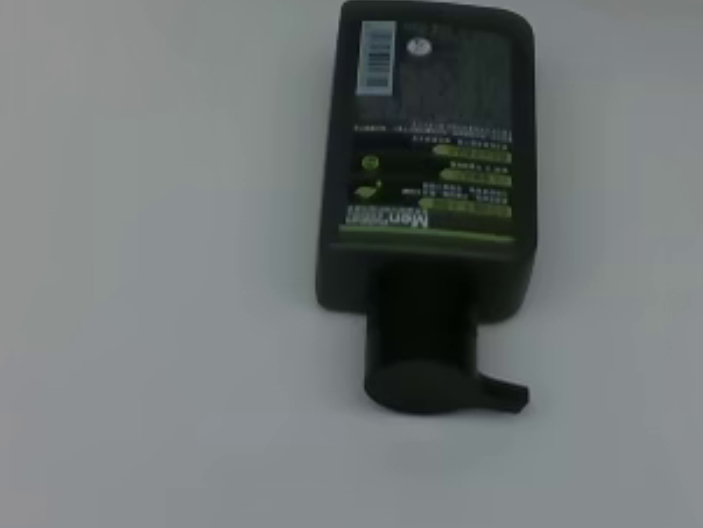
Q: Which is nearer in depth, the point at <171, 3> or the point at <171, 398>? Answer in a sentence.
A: That's the point at <171, 398>.
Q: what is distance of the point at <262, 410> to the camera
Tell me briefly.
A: Roughly 0.410 metres.
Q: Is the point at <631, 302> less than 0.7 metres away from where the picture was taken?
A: Yes
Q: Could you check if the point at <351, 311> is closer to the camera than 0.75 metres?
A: Yes
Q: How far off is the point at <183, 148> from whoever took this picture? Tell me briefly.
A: Somewhere near 0.461 metres.
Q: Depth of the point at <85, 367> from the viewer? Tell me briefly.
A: 0.415 metres or so.
